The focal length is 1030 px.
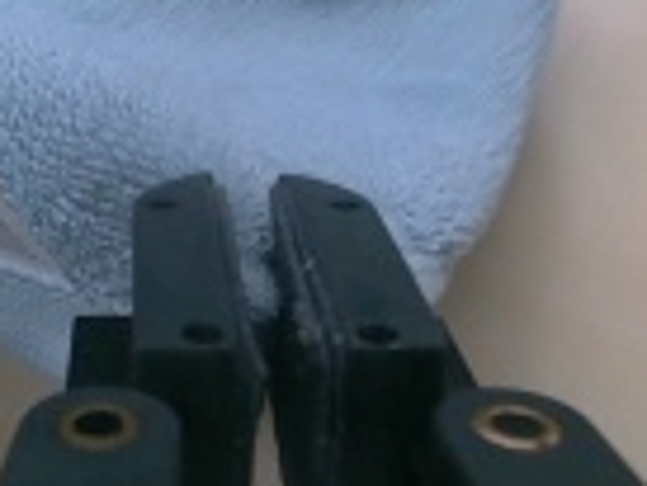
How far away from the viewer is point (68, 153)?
166 mm

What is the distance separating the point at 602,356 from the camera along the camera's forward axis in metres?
0.252

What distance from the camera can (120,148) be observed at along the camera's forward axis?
0.165 metres

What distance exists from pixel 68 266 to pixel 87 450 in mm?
99

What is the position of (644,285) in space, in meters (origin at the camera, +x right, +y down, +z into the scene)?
(0.076, 0.010, 0.265)

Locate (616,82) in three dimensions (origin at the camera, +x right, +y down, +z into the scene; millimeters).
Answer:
(83, -47, 314)

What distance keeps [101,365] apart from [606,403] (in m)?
0.179

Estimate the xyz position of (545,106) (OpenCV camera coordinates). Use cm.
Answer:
(6.2, -4.0, 31.0)

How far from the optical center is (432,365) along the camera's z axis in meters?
0.080

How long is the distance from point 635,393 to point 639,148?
8.0cm

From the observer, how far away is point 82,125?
167 mm

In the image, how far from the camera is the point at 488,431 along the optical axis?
0.074 meters

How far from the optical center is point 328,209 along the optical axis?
4.22 inches

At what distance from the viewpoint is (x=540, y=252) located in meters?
0.275

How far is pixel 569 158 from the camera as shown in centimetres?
29.6

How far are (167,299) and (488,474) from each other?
30 millimetres
